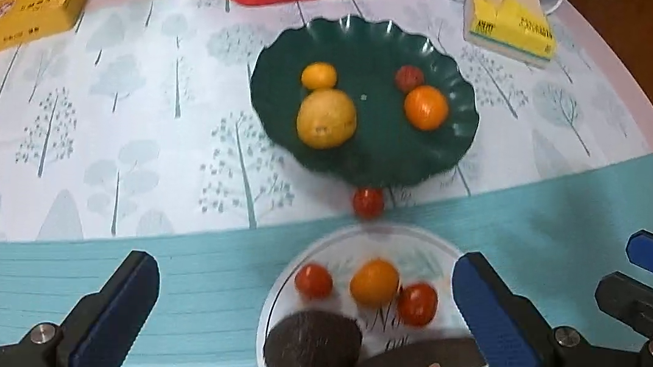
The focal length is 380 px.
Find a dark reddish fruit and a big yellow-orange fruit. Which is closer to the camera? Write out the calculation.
Dark reddish fruit: pixel (315, 282), depth ≈ 26.7 cm
Big yellow-orange fruit: pixel (328, 115), depth ≈ 32.4 cm
Depths: 26.7 < 32.4
Closer to the camera: dark reddish fruit
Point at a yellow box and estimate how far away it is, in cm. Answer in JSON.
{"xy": [44, 10], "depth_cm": 43.0}
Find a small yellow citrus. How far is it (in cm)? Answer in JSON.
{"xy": [318, 76], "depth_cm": 37.6}
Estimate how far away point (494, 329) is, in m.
0.078
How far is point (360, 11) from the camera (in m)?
0.503
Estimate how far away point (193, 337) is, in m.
0.257
